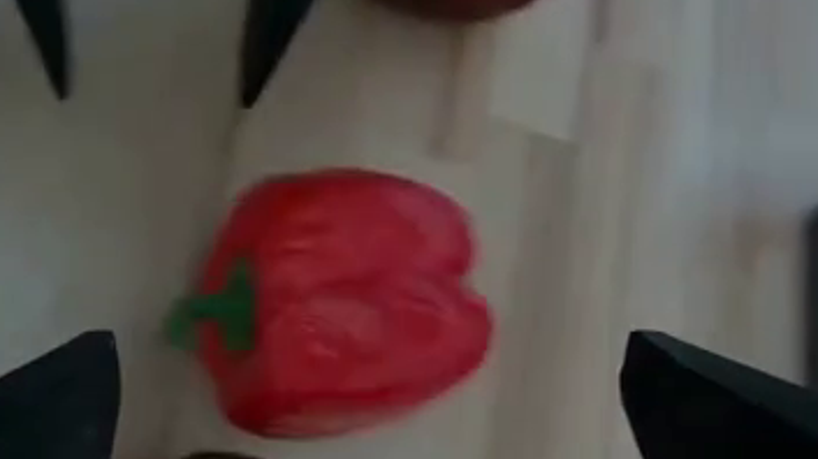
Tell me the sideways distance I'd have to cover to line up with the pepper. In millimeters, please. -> 3 mm left
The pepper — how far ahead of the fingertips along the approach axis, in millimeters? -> 76 mm
